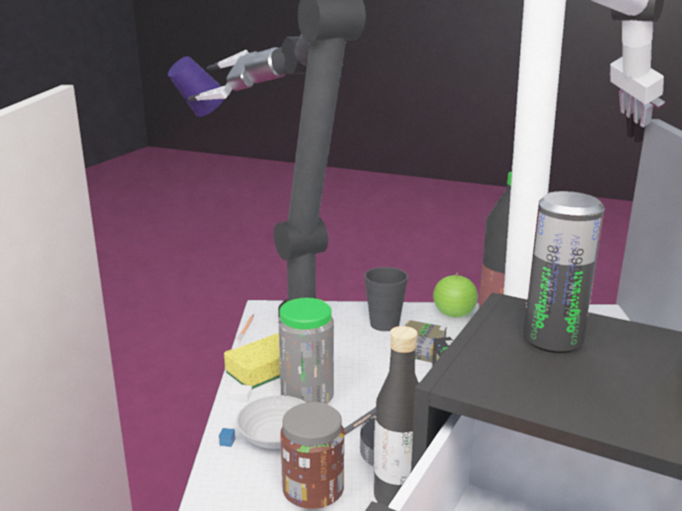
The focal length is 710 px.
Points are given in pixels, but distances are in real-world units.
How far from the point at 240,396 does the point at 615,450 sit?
67.6cm

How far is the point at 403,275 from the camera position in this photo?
50.88 inches

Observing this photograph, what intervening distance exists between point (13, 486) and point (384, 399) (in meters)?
0.617

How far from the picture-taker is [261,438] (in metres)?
0.992

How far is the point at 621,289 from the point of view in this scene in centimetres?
138.1

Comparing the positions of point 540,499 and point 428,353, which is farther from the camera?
point 428,353

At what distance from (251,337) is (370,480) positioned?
1.406 ft

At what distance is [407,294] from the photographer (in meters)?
2.943

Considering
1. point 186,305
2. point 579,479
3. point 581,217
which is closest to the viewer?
point 581,217

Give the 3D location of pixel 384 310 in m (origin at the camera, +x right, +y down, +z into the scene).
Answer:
(0.077, 0.099, 1.267)

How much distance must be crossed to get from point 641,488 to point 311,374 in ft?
1.745

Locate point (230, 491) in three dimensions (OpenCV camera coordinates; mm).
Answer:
(-140, 300, 897)

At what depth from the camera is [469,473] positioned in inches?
26.25

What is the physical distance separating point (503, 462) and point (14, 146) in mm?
831

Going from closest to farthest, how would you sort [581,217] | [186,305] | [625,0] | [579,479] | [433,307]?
[581,217] < [579,479] < [625,0] < [433,307] < [186,305]

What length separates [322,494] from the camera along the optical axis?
0.855 metres

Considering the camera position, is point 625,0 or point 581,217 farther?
point 625,0

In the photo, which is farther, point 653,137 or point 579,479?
point 653,137

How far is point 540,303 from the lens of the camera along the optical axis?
608 millimetres

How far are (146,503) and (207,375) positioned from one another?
61.1cm

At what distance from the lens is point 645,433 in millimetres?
513

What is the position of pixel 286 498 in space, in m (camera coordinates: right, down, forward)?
(-0.067, 0.302, 0.875)

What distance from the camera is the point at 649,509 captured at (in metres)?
0.592
